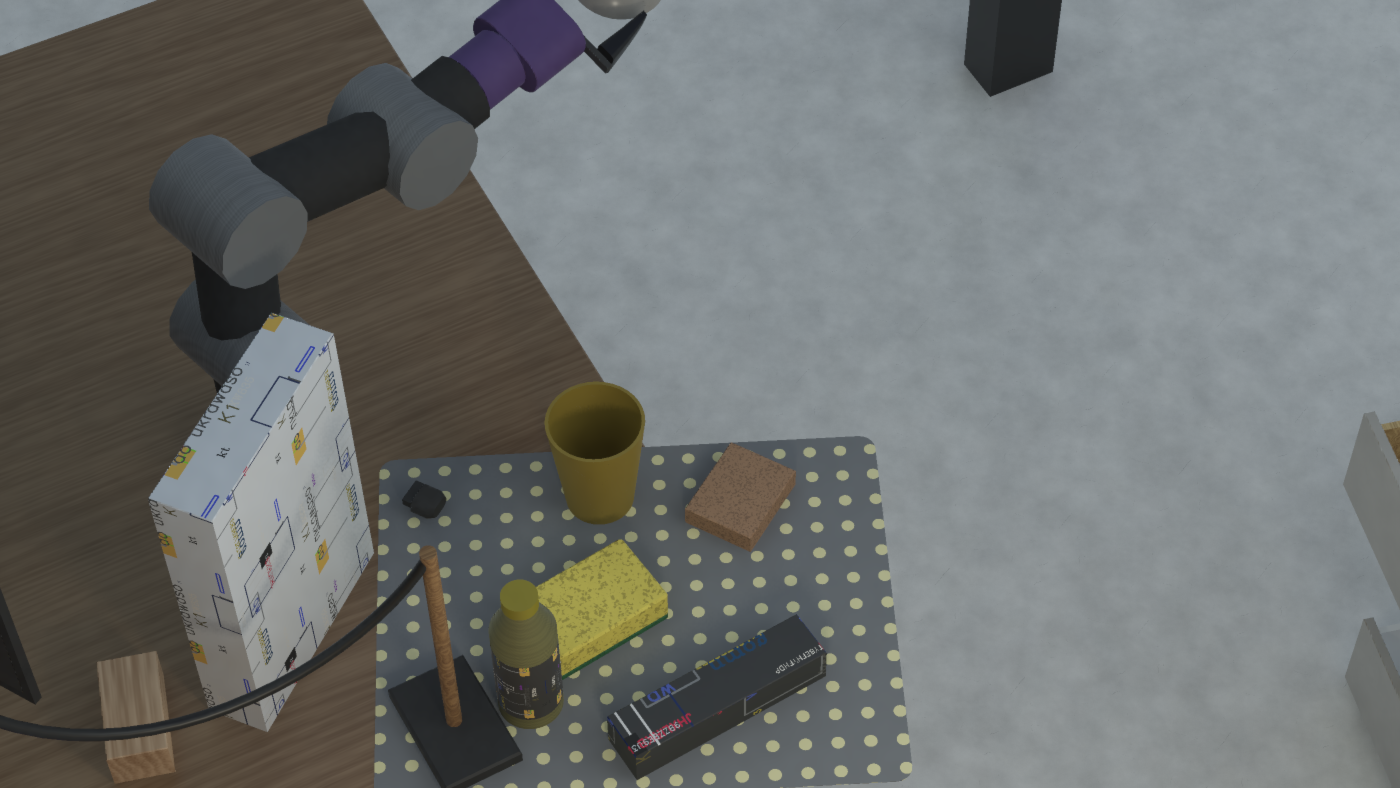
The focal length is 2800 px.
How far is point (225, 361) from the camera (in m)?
2.31
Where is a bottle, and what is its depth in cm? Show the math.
Location: (526, 658)
Edges: (492, 657), (558, 650)
Span in pixels = sqrt((558 - 492)^2 + (657 - 650)^2) = 66 px
Physical span: about 5.2 cm
Distance from the camera = focal length * physical span / span in pixels = 2800 * 5.2 / 66 = 220.6 cm
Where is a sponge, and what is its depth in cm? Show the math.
Location: (602, 605)
Edges: (557, 629), (650, 573)
Span in pixels = sqrt((650 - 557)^2 + (629 - 573)^2) = 109 px
Physical span: about 9.3 cm
Distance from the camera = focal length * physical span / span in pixels = 2800 * 9.3 / 109 = 238.9 cm
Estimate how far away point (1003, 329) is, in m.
3.68
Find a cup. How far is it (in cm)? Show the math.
Location: (596, 448)
Edges: (595, 382), (595, 523)
Span in pixels = 523 - 382 = 141 px
Physical span: about 12.3 cm
Distance from the camera = focal length * physical span / span in pixels = 2800 * 12.3 / 141 = 244.3 cm
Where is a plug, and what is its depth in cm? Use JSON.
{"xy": [424, 500], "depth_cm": 241.5}
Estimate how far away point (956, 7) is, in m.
4.04
